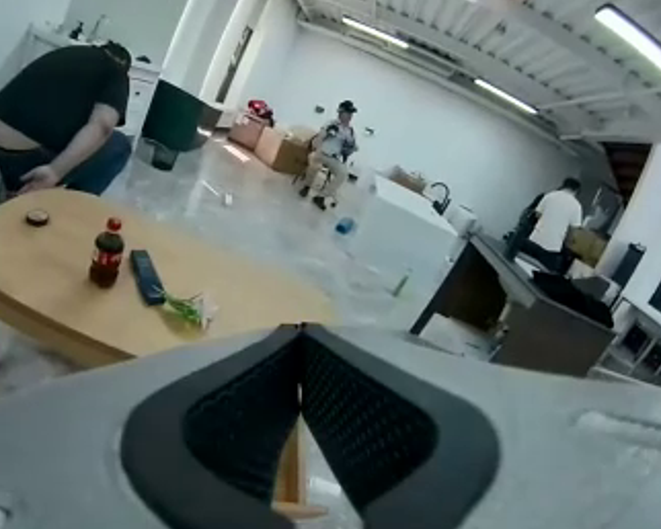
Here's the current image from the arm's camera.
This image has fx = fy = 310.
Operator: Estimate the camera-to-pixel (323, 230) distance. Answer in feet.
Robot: roughly 9.4 ft
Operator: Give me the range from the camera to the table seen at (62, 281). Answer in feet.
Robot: roughly 1.8 ft
